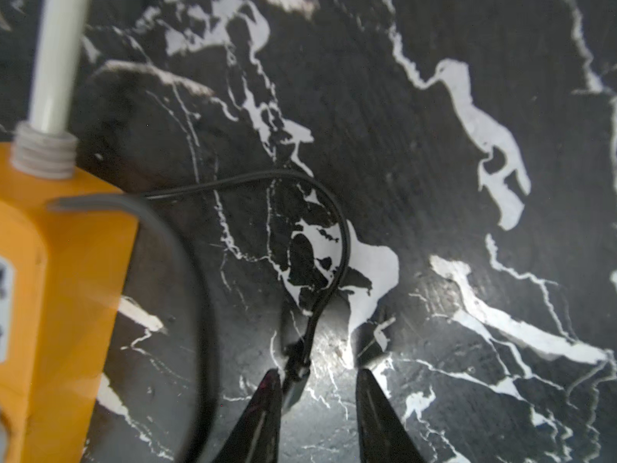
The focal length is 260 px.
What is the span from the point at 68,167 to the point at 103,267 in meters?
0.031

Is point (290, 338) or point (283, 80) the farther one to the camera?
point (290, 338)

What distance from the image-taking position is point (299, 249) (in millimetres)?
92

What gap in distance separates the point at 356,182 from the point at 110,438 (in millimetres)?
161

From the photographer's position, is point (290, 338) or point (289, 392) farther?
point (290, 338)

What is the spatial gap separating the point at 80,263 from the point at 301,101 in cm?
8.1

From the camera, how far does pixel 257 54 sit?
7.8 centimetres

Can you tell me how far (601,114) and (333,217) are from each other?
8.2 cm

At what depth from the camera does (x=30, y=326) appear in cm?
7.8

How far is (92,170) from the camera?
94mm

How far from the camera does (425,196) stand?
82 mm

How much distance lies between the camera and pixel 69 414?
10.8 cm

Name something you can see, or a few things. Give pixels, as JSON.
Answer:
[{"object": "thin black cable", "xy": [344, 244]}]

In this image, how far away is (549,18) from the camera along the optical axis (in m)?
0.067

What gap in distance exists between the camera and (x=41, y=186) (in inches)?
2.99

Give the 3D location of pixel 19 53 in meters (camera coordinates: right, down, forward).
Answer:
(-0.090, -0.052, 0.086)

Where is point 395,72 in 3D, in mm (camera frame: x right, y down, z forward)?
(26, -43, 75)
